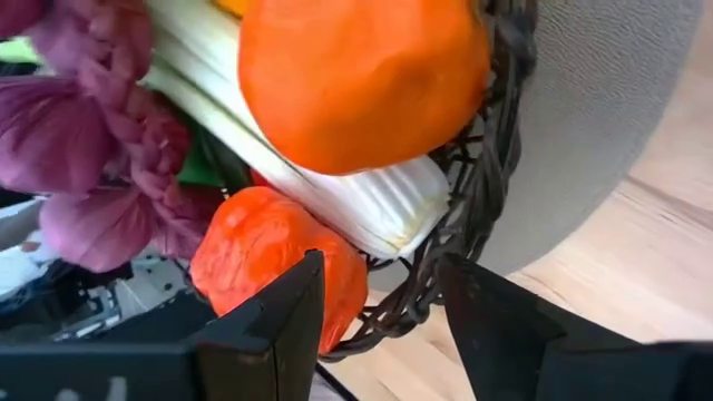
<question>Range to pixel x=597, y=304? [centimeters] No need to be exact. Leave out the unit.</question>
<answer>20</answer>
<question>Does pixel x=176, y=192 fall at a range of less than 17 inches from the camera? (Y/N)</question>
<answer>Y.</answer>
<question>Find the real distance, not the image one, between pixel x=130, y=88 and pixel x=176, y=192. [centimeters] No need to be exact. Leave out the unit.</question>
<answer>6</answer>
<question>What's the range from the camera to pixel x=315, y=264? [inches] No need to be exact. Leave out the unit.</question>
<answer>4</answer>
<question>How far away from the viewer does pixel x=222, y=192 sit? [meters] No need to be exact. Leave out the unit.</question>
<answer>0.22</answer>
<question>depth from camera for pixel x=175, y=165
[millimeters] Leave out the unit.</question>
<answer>187</answer>
